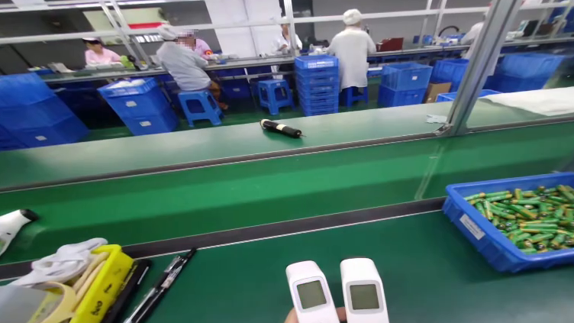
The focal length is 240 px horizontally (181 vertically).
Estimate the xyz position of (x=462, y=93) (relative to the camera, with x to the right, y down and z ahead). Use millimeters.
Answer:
(469, -236, 629)

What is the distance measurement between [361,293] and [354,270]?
2.5 centimetres

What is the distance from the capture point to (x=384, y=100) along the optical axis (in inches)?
131.03

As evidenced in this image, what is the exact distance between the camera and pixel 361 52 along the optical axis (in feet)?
10.00

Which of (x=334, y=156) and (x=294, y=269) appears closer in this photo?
(x=294, y=269)

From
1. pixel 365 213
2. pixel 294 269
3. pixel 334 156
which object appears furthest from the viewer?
pixel 334 156

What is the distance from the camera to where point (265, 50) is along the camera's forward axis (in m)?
4.12

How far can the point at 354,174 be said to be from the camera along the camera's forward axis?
602mm

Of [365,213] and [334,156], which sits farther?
[334,156]

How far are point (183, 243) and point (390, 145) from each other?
0.67 m

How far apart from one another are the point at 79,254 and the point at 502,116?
54.73 inches

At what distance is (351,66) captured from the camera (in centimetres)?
304.3

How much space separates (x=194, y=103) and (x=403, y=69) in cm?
253.5

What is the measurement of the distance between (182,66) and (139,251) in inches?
124.55

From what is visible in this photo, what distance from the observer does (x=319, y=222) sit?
408mm

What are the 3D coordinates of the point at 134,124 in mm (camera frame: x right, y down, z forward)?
(-1715, -519, 3102)

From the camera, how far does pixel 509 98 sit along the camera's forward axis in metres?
0.96

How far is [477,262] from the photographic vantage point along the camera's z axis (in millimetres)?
286

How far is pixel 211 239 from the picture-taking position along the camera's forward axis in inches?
15.84

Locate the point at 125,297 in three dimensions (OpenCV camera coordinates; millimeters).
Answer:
(-220, 250, 320)

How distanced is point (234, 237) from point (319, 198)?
0.21 meters

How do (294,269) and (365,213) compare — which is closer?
(294,269)

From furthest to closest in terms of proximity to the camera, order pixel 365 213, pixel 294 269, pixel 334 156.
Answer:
pixel 334 156
pixel 365 213
pixel 294 269
